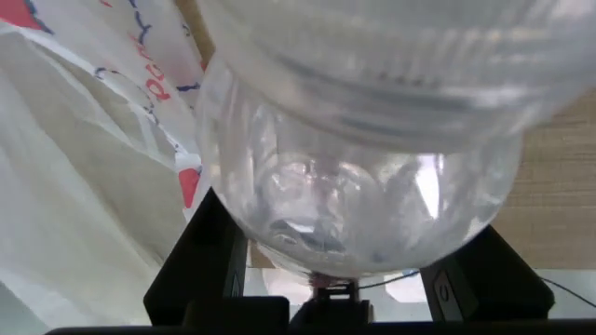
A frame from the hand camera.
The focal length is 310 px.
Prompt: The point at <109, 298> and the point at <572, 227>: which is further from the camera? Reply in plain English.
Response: I'd go with the point at <109, 298>.

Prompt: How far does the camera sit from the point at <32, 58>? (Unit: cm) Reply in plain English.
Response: The camera is 23.8 cm from the point at <32, 58>.

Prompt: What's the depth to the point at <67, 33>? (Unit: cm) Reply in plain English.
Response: The camera is 13.8 cm from the point at <67, 33>.

